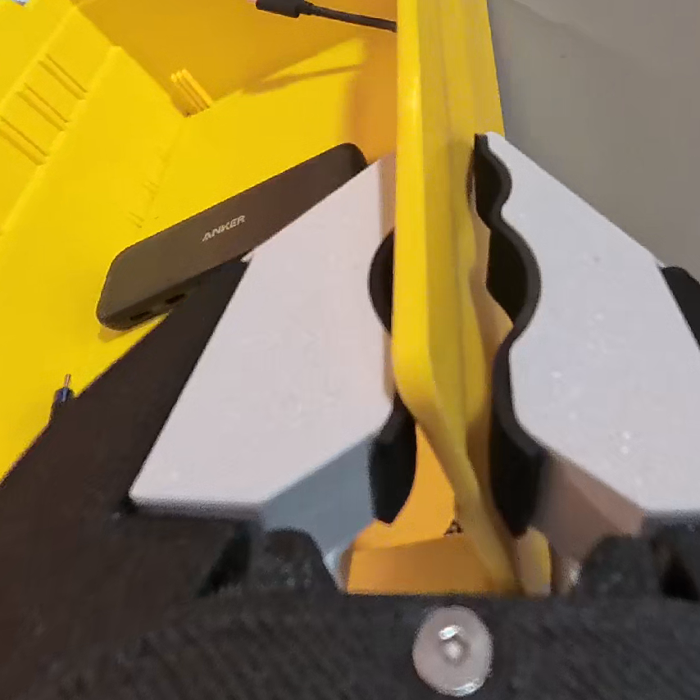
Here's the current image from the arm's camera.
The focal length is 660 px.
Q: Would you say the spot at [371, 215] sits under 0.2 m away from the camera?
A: yes
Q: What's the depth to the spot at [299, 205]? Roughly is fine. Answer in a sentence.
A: The camera sees the spot at [299, 205] at a depth of 0.25 m.
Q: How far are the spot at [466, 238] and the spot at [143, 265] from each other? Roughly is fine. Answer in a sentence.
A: The segment joining the spot at [466, 238] and the spot at [143, 265] has a length of 0.19 m.
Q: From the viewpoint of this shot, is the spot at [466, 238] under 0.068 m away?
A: no
